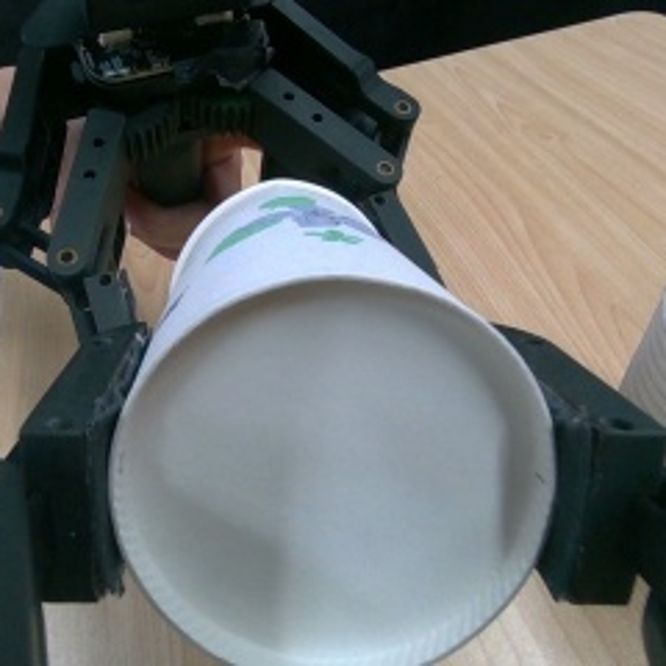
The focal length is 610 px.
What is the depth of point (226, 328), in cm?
7.3
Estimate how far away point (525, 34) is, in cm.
139.1
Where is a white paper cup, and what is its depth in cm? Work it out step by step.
Position in the image: (334, 473)
Endpoints: (172, 622), (455, 298)
Apparent size = √((455 - 172)² + (622 - 298)²) = 430 px
Actual size ≈ 5.5 cm
Distance from the camera = focal length × actual size / apparent size = 610 × 5.5 / 430 = 7.8 cm
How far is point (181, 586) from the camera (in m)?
0.08
